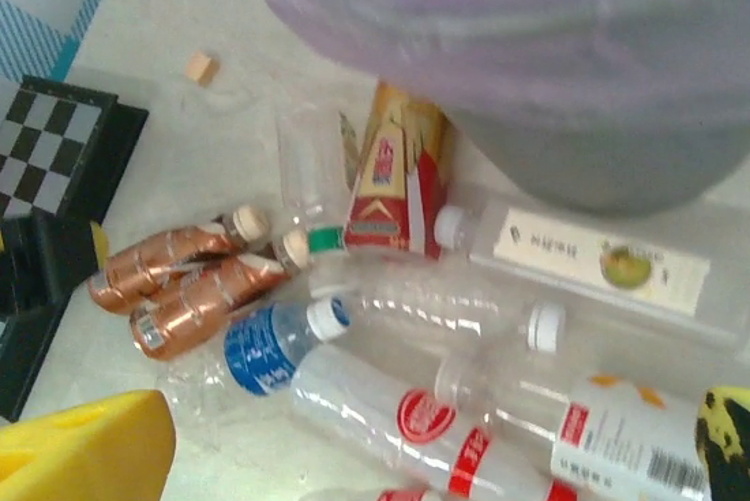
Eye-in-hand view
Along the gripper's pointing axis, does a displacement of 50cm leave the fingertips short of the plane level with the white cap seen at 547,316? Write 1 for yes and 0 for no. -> 0
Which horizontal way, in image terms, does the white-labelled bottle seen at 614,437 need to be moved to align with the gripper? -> Left.
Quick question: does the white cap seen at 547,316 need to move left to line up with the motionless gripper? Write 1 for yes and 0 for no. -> 1
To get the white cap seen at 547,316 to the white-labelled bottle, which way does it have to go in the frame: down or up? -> Down.
